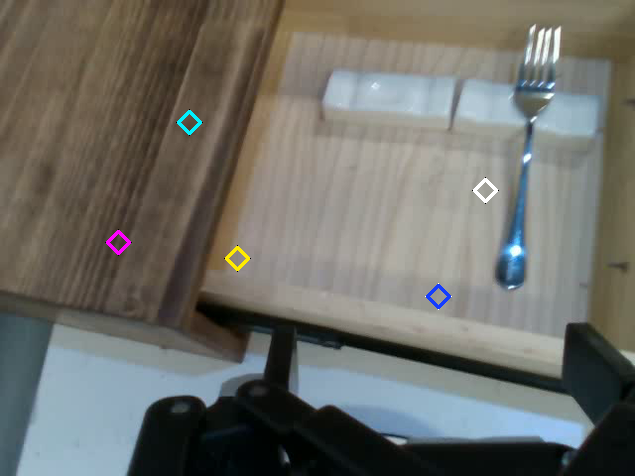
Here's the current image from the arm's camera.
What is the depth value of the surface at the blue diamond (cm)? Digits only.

44.8

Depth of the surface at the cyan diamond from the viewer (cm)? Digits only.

40.4

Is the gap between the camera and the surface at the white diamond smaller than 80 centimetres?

Yes

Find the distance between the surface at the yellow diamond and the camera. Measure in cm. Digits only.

48.2

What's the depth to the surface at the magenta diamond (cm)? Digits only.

37.9

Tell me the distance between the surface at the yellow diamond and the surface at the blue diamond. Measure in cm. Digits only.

16.0

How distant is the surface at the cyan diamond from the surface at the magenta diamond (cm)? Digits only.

9.3

